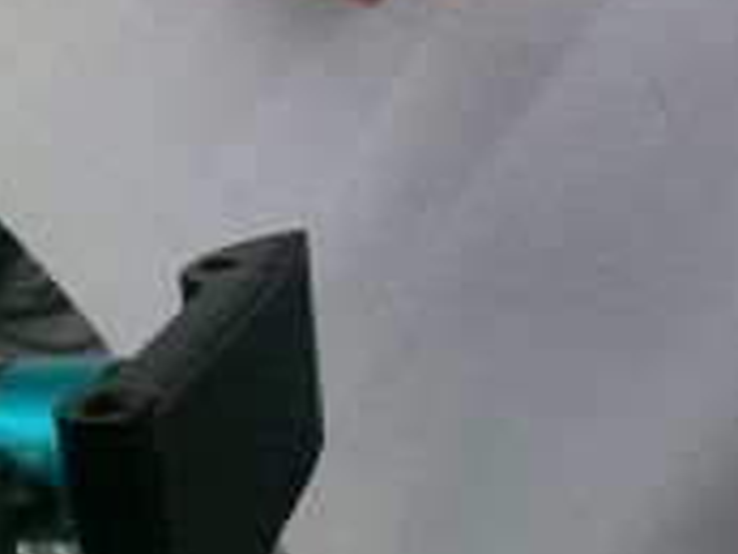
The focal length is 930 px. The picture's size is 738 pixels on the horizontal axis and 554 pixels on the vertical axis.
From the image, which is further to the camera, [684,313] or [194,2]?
[194,2]

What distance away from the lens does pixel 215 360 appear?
8.2 centimetres

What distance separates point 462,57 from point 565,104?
1.9 cm

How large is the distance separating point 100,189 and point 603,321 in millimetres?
100

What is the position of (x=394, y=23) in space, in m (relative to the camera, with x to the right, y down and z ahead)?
(0.005, -0.041, 0.151)

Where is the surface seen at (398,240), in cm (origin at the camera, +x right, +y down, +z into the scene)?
(0.5, -0.6, 15.4)

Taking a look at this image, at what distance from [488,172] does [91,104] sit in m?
0.082

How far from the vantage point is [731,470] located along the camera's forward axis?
12.8cm

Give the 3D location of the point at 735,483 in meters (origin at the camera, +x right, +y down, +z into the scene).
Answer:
(0.053, 0.030, 0.128)

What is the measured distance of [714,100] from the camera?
0.125 m

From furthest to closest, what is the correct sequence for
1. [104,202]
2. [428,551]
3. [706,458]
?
1. [104,202]
2. [428,551]
3. [706,458]

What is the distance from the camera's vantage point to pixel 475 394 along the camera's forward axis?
149mm

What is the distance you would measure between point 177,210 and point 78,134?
2.7 centimetres

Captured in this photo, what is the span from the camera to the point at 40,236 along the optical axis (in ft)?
0.635

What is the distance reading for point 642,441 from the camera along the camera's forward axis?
135mm

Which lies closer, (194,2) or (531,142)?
(531,142)

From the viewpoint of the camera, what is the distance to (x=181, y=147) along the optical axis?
17.5 cm

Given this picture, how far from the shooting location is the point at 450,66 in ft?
0.480

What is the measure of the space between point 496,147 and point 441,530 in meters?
0.063

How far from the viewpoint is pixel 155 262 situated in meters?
0.180

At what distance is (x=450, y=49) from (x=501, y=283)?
0.038 m

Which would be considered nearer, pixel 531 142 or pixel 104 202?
pixel 531 142

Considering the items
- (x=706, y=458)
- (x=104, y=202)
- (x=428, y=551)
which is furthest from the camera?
(x=104, y=202)
